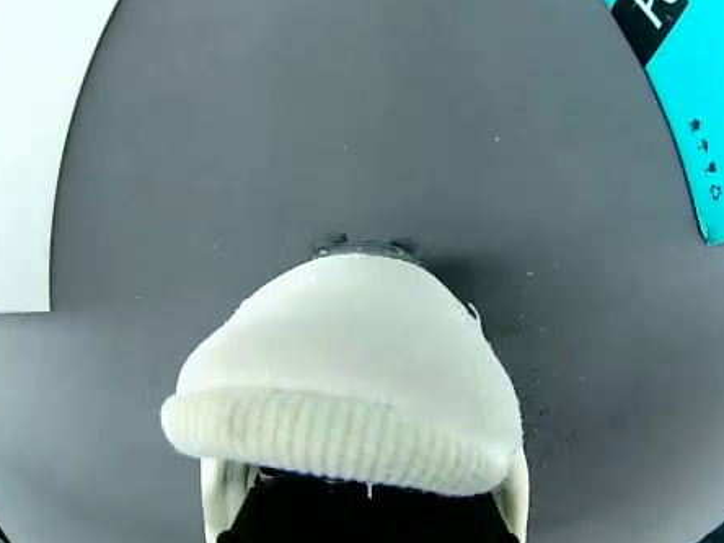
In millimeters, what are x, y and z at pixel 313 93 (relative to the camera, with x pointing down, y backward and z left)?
(-88, -155, 25)

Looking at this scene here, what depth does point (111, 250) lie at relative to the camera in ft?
0.502

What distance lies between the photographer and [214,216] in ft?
0.495

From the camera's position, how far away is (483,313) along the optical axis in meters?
0.140

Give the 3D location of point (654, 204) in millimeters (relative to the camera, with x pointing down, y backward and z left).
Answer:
(-35, -139, -164)

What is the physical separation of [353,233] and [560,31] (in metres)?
0.187

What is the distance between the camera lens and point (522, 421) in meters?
0.134

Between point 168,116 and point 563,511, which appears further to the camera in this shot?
point 168,116

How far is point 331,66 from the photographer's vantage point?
0.156m

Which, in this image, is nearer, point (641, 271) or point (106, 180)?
point (641, 271)

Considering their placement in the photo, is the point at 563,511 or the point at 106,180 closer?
the point at 563,511

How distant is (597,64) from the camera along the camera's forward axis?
0.491ft

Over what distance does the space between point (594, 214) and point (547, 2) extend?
156mm

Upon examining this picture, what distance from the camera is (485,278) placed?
0.142m

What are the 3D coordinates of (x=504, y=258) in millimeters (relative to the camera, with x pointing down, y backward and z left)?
(-5, -142, -62)

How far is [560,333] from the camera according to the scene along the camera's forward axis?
137 millimetres

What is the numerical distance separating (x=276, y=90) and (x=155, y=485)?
223 millimetres

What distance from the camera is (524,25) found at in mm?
154

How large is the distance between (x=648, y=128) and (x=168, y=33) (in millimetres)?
322

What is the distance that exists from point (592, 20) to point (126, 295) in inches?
13.50

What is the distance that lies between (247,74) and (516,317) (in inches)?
7.21
